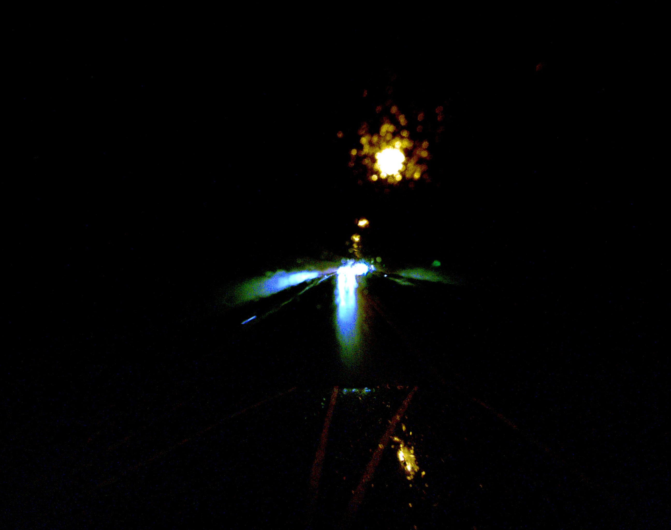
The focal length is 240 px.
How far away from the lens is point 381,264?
46.1 meters

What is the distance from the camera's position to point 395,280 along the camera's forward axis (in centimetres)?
2249

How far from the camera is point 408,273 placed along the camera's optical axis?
936 inches

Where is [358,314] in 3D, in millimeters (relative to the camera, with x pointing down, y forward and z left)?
(1595, 7969, -751)

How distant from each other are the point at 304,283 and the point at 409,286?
9054 millimetres

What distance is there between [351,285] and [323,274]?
17850 millimetres

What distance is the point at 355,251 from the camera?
59.3 m

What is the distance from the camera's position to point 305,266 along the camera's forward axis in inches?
927

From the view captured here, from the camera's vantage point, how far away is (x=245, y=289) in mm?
9048

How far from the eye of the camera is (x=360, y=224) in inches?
768

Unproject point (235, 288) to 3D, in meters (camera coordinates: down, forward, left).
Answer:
(0.76, 8.38, 3.60)

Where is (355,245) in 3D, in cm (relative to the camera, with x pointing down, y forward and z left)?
(-394, 4229, -342)

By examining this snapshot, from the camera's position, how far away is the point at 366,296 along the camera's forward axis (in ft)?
40.8

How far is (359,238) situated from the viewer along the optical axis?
30.7 m
